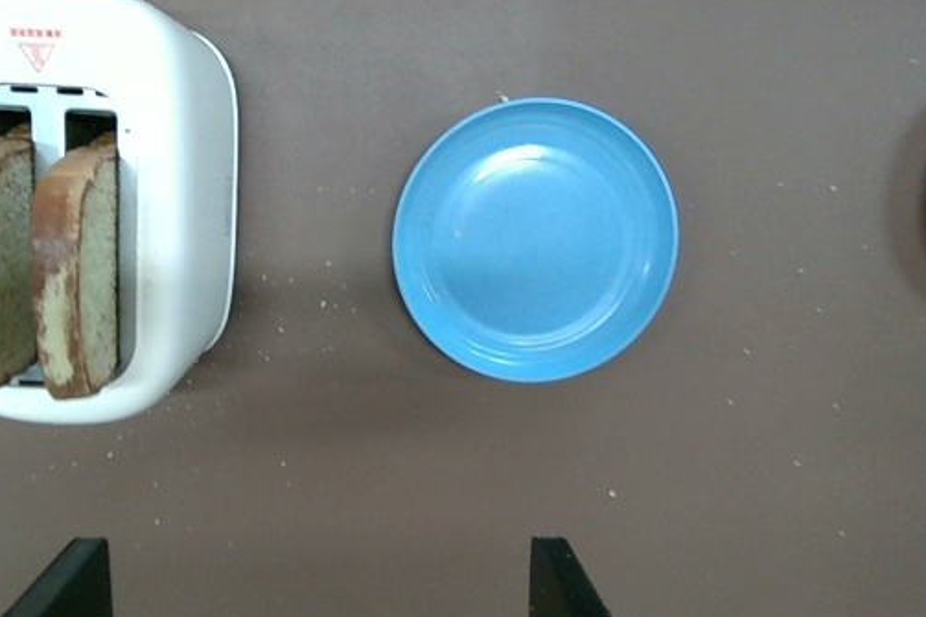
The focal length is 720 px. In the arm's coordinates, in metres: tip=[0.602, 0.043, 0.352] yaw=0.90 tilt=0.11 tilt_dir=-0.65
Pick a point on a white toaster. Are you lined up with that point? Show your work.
White toaster: at (168, 164)
Spot straight below the gripper: (351, 270)
Error right in the picture ≈ -0.085 m
Error up in the picture ≈ 0.083 m
Picture right, in the arm's axes = (cos(yaw), sin(yaw)) = (cos(0.90), sin(0.90)) = (0.622, 0.783)
Picture up, in the arm's axes = (-sin(yaw), cos(yaw)) = (-0.783, 0.622)
Move = error right × picture right + error up × picture up = -0.085 × (0.622, 0.783) + 0.083 × (-0.783, 0.622) = (-0.118, -0.015) m
Goal = tip + move = (0.602, 0.043) + (-0.118, -0.015) = (0.484, 0.028) m
Length of the move = √((-0.118)² + (-0.015)²) = 0.119 m
Lined up (within 0.02 m)? 0.119 ≥ 0.02, so no
